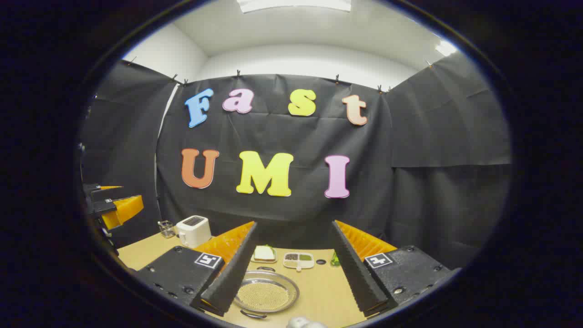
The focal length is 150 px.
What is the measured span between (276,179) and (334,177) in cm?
38.2

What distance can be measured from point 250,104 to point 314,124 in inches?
19.98

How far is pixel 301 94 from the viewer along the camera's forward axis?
1.014 metres

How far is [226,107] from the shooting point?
3.082ft

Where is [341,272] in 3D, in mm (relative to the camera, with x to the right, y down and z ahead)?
(240, 585, 518)

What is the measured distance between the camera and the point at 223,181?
88.4 centimetres

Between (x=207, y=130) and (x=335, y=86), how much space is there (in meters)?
1.080

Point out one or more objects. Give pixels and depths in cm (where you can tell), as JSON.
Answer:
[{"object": "toaster", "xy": [193, 230], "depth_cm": 57.0}, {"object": "bench", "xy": [323, 287]}]

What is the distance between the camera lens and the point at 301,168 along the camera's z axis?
94.8 centimetres

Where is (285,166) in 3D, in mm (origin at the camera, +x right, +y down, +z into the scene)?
(-44, -7, 952)

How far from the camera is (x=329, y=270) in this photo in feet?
1.776

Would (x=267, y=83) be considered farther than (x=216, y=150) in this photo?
Yes

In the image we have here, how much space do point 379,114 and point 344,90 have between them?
36.5 centimetres

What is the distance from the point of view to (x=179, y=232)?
515 millimetres

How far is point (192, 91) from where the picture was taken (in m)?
0.903

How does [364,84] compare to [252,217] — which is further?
[364,84]

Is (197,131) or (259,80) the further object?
(259,80)

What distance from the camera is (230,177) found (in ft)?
2.951
